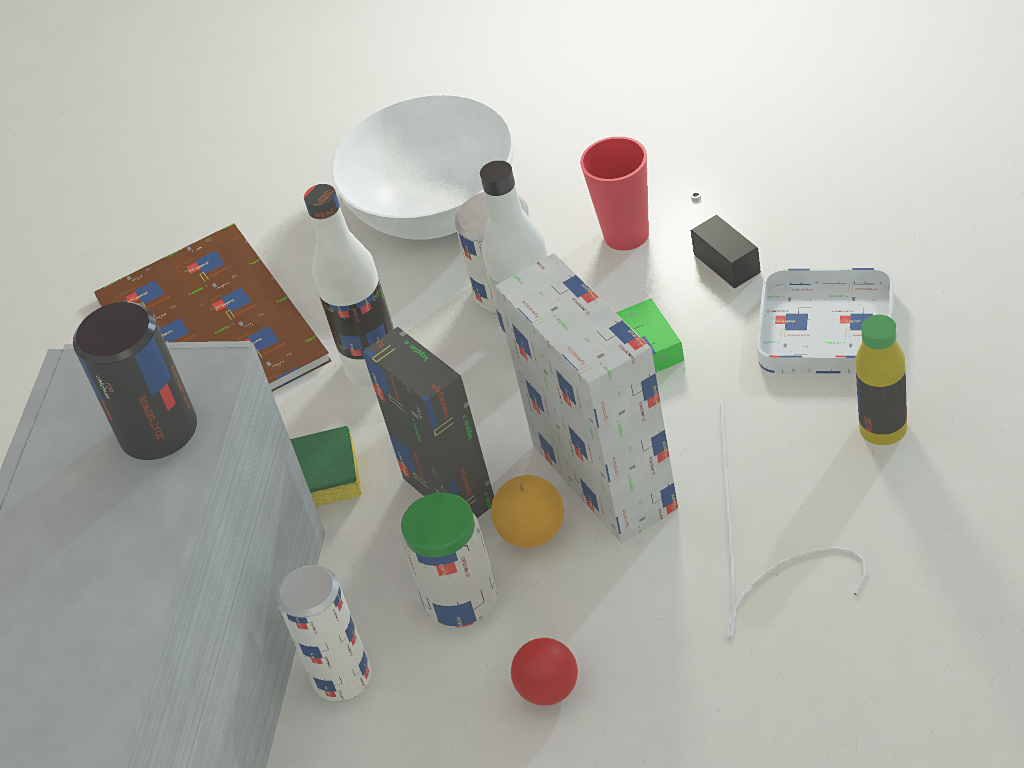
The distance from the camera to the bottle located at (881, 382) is 174 cm.
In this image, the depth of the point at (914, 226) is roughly 198 cm.
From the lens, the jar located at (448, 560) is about 167 cm away.
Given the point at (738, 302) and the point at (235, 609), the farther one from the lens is the point at (738, 302).
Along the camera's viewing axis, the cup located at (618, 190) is 196 cm out.
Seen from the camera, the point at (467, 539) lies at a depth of 167 cm.
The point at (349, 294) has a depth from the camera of 187 cm.
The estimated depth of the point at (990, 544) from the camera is 170 cm.
